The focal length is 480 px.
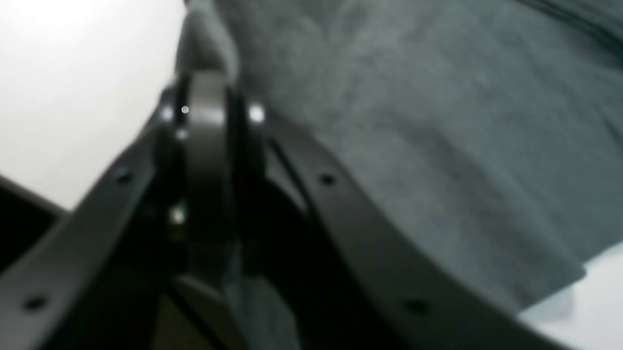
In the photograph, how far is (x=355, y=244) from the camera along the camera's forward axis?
0.231 ft

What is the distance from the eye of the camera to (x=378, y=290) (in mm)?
63

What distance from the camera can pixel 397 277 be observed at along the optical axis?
0.066 meters

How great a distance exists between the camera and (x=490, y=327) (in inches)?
2.36

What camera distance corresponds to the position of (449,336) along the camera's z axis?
0.188ft
